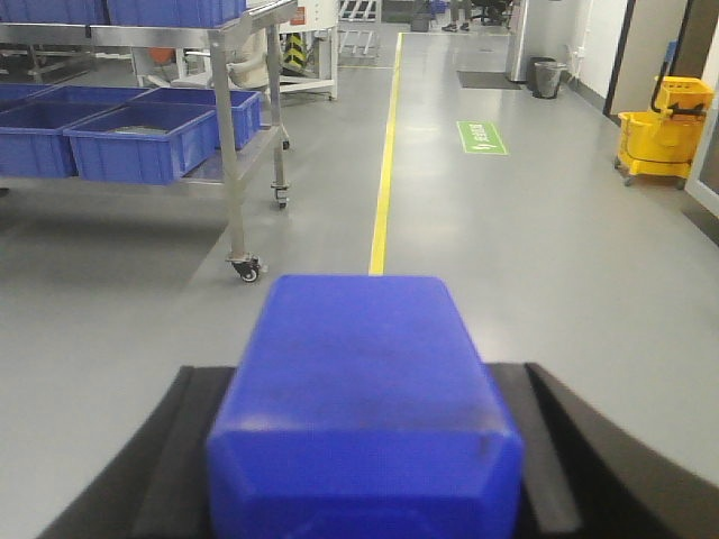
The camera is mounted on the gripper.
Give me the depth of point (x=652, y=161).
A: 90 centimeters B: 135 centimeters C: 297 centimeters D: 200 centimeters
C
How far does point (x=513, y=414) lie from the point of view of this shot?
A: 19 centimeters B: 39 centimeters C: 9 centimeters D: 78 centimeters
C
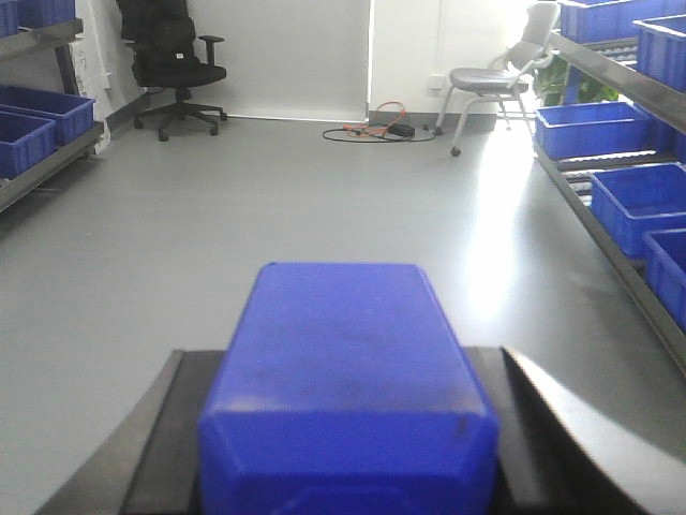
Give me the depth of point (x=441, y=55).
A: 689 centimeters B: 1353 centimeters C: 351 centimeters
C
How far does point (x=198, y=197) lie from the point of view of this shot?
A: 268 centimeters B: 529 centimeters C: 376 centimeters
A
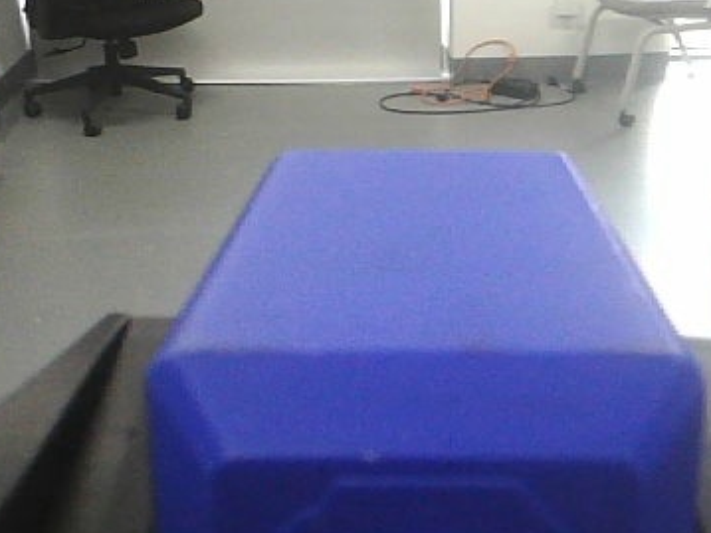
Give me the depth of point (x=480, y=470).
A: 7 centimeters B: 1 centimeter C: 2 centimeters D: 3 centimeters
A
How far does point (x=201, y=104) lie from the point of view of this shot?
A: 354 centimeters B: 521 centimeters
A
